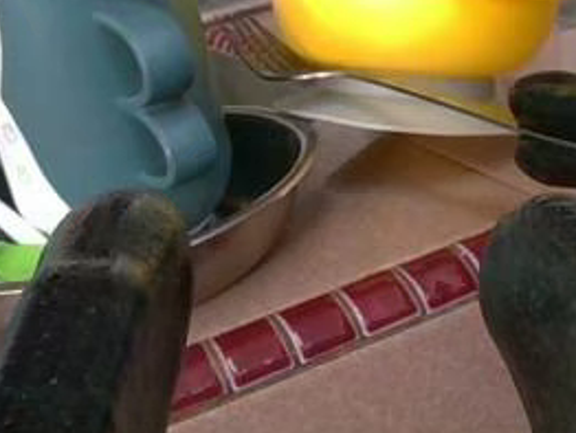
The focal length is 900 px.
Prompt: Which is at a greater distance from the camera, the point at <557, 376> or the teal mug at <104, 78>? Use a full sentence.
Response: Between the point at <557, 376> and the teal mug at <104, 78>, the greater distance from the camera belongs to the teal mug at <104, 78>.

Prompt: Give an estimate of the distance between the teal mug at <104, 78> and the point at <557, 376>. (Unit: inches) Use a full sentence.
Response: Between the teal mug at <104, 78> and the point at <557, 376>, the distance is 7.8 in.

Prompt: Depth reading at the point at <370, 198> in inches? Use a full sentence.
Response: The point at <370, 198> has a depth from the camera of 12.0 in.

Prompt: Distance from the point at <196, 49> to the point at <286, 401> in inches? Use a full sentence.
Response: The distance separating the point at <286, 401> and the point at <196, 49> is roughly 4.5 in.

Prompt: What is the distance between the camera and the point at <286, 401> in inches? Use a full sentence.
Response: Along the camera's viewing axis, the point at <286, 401> is 9.5 in out.

Prompt: At what distance from the camera does the point at <36, 313> appear in inches? Use a full sentence.
Response: Measured from the camera, the point at <36, 313> is 2.9 in away.

